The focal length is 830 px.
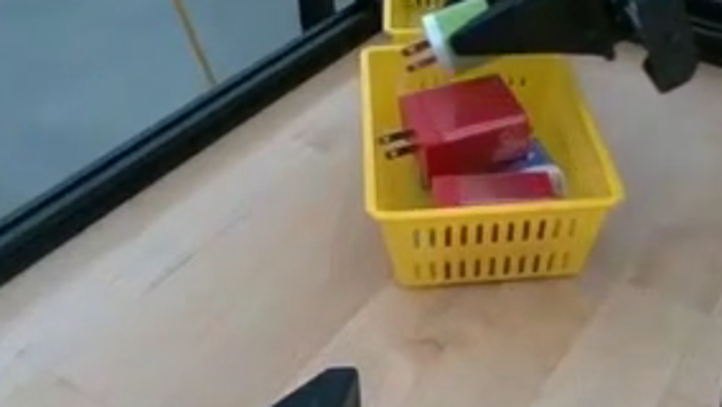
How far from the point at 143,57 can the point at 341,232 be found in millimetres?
2106

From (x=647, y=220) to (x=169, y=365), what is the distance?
0.821 ft

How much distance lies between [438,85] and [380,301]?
0.413 feet

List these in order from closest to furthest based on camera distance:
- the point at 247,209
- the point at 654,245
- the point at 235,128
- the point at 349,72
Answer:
the point at 654,245 → the point at 247,209 → the point at 235,128 → the point at 349,72

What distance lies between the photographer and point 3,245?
0.43m

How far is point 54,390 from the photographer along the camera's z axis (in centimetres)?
36.7

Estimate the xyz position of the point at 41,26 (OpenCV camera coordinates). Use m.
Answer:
(-0.936, -0.521, 2.610)

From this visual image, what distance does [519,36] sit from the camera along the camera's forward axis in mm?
391

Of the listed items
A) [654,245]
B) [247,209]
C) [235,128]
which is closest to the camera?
[654,245]

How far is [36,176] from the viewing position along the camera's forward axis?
1986 mm

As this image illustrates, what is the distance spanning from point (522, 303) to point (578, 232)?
45 millimetres

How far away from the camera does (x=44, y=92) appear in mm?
2292

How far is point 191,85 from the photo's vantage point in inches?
88.73

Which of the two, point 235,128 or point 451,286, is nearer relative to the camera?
point 451,286

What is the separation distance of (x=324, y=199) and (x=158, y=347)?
0.12 m

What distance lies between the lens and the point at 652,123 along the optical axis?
495mm

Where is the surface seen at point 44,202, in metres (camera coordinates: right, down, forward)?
(-0.162, 0.000, 0.449)

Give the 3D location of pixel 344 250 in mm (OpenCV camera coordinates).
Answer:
(-7, 24, 424)

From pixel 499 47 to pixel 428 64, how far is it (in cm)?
5.8

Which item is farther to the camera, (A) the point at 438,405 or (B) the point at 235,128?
(B) the point at 235,128

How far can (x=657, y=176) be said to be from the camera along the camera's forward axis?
1.485ft

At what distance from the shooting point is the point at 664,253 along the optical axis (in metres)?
0.40
